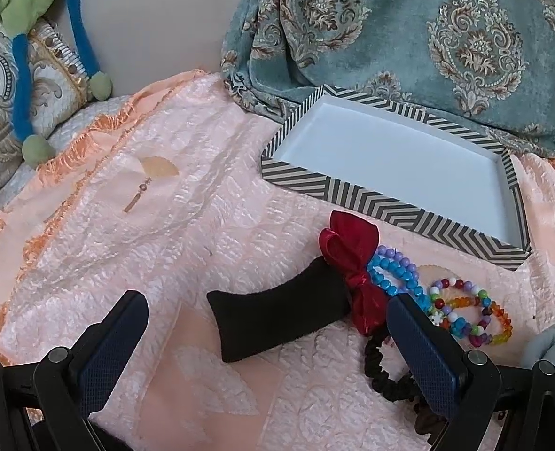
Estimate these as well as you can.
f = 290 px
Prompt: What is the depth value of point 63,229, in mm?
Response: Point 63,229 lies at roughly 285 mm from the camera.

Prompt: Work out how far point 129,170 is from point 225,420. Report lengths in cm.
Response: A straight line from point 129,170 to point 225,420 would be 32.8 cm long.

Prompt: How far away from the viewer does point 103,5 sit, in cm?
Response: Point 103,5 lies at roughly 44.9 cm from the camera.

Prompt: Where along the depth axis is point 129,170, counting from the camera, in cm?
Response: The camera is separated from point 129,170 by 35.6 cm.

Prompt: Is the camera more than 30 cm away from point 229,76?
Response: yes

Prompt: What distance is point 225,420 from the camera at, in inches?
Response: The depth of point 225,420 is 6.8 in.

